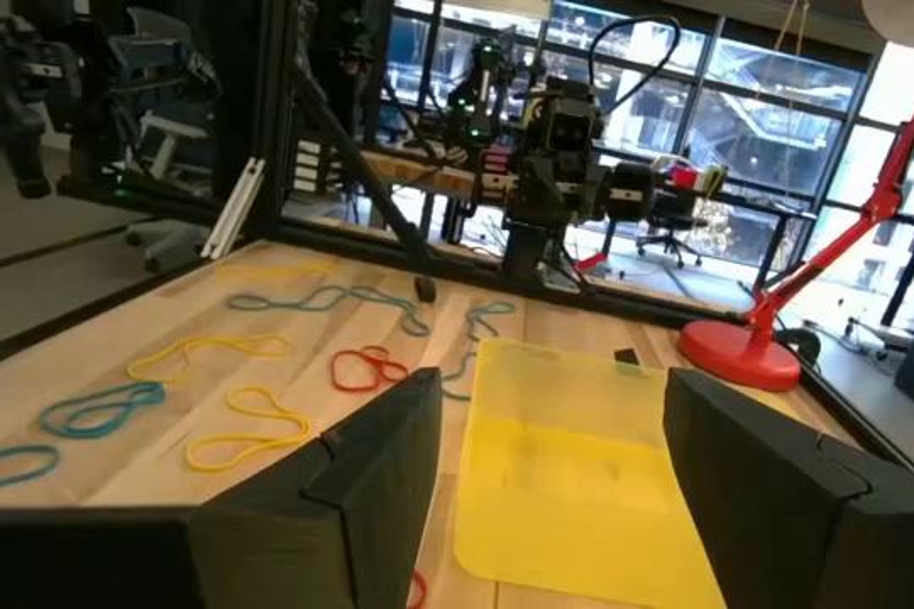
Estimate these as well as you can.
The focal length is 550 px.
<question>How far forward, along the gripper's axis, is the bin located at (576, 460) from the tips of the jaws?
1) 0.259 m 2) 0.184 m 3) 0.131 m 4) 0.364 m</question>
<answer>1</answer>
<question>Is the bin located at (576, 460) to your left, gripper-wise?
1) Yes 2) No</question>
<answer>2</answer>
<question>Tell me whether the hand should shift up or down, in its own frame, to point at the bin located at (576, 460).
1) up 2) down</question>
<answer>2</answer>
